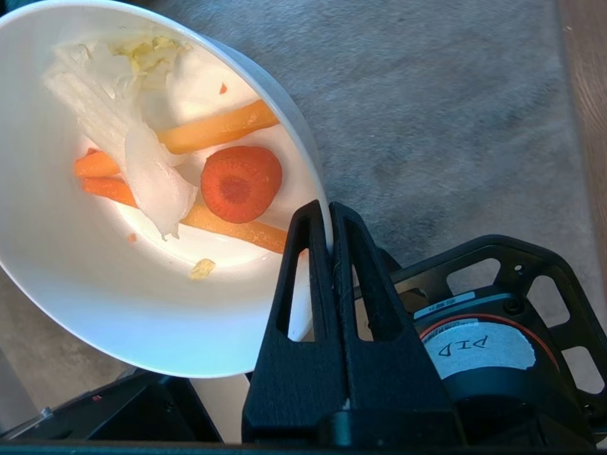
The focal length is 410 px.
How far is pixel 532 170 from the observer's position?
0.744 metres

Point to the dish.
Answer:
[78, 272]

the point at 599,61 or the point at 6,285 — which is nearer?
the point at 599,61

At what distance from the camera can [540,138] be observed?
724 millimetres

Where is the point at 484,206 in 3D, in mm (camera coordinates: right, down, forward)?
(343, -40, 776)

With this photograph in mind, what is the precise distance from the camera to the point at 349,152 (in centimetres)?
78.9

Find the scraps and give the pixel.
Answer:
(216, 184)

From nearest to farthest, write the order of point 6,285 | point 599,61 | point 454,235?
point 599,61
point 454,235
point 6,285

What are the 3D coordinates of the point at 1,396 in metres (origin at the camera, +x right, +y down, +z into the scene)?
(-0.925, 0.518, 1.206)

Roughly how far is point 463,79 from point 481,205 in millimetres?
232

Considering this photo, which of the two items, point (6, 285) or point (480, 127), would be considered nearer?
point (480, 127)

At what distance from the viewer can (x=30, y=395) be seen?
3.874ft

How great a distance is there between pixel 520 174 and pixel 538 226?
0.108 metres

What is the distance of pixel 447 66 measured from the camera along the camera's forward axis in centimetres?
70.9

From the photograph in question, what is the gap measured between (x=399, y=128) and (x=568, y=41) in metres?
0.287

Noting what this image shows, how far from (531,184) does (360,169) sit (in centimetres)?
31.2

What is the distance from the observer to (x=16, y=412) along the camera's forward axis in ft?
3.982

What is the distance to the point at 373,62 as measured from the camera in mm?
727

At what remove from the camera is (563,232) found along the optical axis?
76.9 cm
